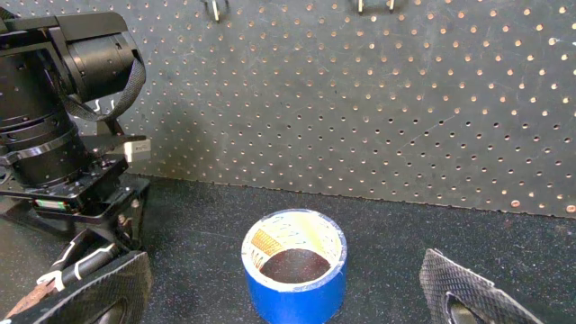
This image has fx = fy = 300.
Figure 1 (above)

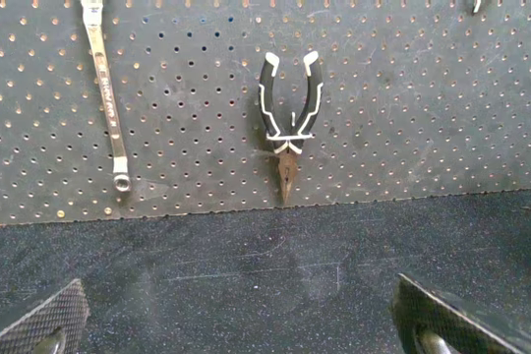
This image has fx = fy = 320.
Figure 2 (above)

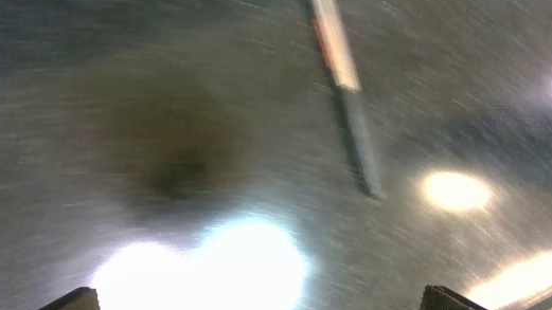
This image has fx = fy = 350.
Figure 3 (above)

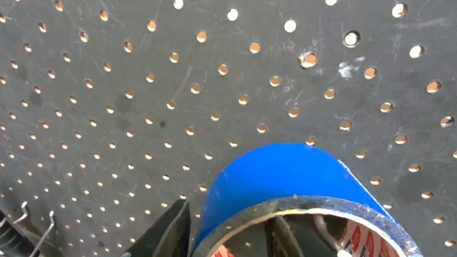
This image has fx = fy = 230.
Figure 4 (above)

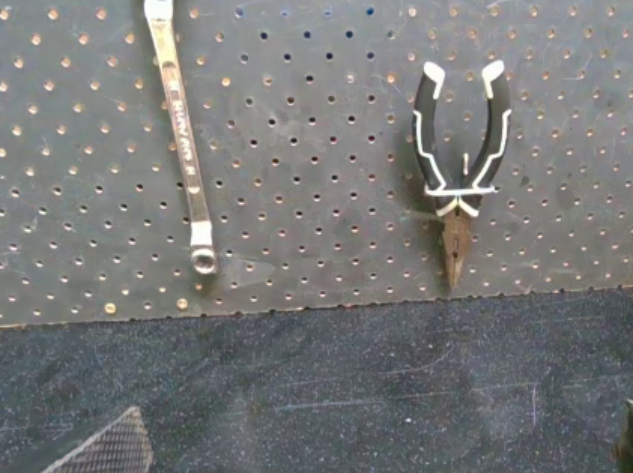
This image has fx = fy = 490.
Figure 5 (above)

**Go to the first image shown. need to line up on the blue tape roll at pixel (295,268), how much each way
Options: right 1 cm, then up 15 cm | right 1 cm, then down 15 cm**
right 1 cm, then down 15 cm

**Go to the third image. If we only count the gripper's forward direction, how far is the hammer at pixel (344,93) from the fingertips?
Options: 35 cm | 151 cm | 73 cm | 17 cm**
17 cm

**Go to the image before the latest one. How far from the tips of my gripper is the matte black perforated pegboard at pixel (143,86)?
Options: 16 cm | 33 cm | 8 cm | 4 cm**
8 cm

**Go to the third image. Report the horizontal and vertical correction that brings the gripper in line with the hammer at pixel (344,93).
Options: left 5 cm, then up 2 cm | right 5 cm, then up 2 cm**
right 5 cm, then up 2 cm

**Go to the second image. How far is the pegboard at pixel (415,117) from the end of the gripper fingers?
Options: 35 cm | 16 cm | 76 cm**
35 cm

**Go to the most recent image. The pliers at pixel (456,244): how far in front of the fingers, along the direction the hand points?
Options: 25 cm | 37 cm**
25 cm

